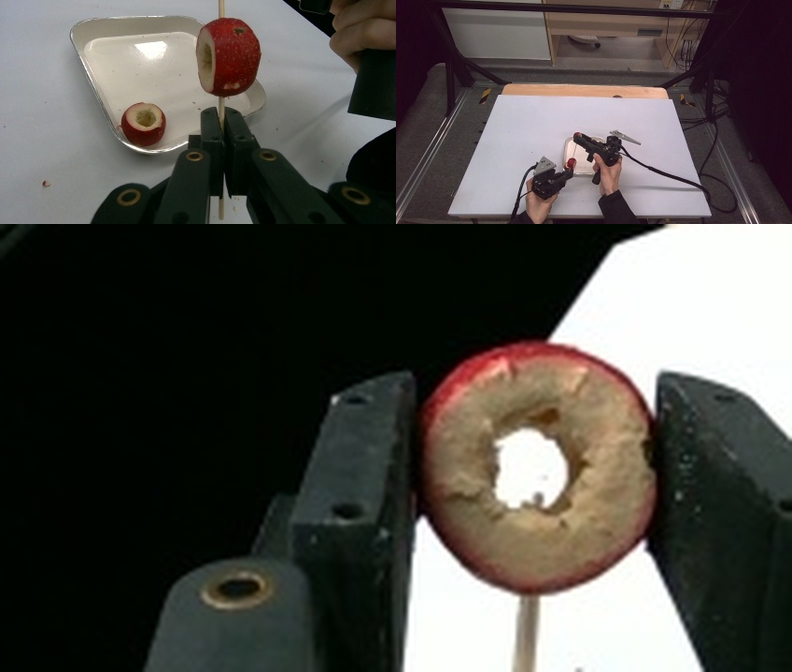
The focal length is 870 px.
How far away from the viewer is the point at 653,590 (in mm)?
312

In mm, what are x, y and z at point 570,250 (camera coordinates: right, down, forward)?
(291, -329, 1406)

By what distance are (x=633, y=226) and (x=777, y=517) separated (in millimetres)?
1491

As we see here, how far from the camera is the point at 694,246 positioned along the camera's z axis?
48.4 cm

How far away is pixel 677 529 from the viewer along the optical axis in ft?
0.297

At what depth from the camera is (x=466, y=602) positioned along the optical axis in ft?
1.348

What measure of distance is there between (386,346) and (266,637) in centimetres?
123.0

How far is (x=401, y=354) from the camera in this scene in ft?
4.250

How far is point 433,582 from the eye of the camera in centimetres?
45.2

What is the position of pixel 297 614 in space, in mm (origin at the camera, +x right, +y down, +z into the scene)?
(-7, 12, 67)

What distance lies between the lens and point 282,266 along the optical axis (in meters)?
1.220

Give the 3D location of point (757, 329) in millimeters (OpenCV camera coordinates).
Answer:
(161, -52, 372)

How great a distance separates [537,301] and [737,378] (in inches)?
41.32

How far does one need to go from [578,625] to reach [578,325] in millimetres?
259

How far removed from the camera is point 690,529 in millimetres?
87

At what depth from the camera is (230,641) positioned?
64mm
